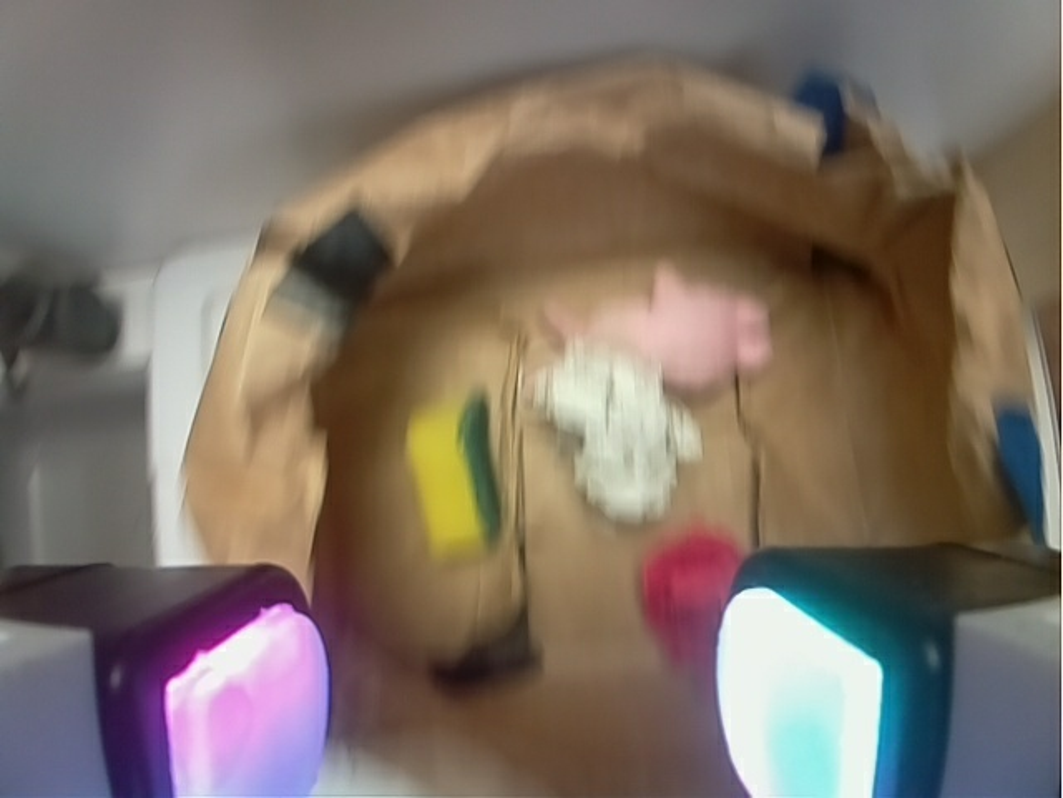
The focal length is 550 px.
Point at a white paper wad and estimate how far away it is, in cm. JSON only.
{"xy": [617, 428], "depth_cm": 19.2}
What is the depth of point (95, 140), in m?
0.188
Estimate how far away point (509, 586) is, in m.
0.220
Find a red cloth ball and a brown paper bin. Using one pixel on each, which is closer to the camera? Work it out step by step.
Red cloth ball: at (690, 577), depth ≈ 20.7 cm
Brown paper bin: at (249, 449), depth ≈ 14.7 cm
Compare the depths: 14.7 < 20.7
Closer to the camera: brown paper bin
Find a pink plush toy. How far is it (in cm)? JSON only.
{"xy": [686, 328], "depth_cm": 21.4}
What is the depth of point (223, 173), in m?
0.215
